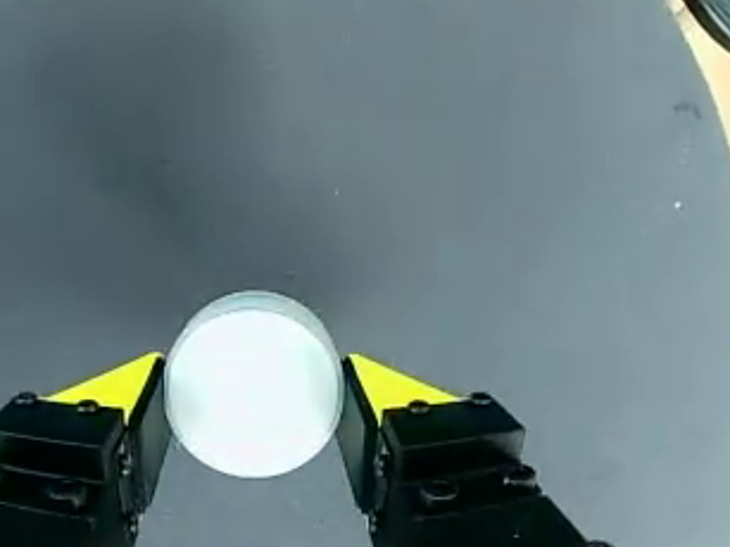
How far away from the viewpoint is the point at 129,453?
8.0 cm

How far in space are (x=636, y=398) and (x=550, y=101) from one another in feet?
0.392

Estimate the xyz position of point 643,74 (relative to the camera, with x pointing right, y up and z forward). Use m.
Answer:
(0.128, 0.078, 0.185)

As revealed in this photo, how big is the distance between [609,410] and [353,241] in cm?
11.9

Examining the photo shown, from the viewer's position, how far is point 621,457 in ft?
0.562

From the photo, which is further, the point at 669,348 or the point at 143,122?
the point at 669,348

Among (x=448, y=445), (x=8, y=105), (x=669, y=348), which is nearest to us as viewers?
(x=448, y=445)

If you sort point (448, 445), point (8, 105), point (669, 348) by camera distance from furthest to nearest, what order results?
point (669, 348)
point (8, 105)
point (448, 445)

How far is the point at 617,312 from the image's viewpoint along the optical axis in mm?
174

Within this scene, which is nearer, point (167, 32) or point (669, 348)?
point (167, 32)

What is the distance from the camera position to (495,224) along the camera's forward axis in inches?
6.62

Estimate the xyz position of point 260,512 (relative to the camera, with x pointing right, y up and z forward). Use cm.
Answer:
(-3.0, -8.0, 15.0)

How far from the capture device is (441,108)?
0.168 meters

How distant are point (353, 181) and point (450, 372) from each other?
0.231 feet

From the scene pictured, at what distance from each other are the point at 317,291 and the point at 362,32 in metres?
0.093

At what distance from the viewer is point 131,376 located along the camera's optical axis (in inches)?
3.79

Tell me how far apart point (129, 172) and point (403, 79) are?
0.100m

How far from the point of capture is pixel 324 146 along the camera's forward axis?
0.161m

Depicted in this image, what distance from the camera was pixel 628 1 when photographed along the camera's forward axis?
0.617ft

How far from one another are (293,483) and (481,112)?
14.1cm

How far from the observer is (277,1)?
0.532ft

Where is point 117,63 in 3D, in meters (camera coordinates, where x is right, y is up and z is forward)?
(-0.087, 0.074, 0.151)
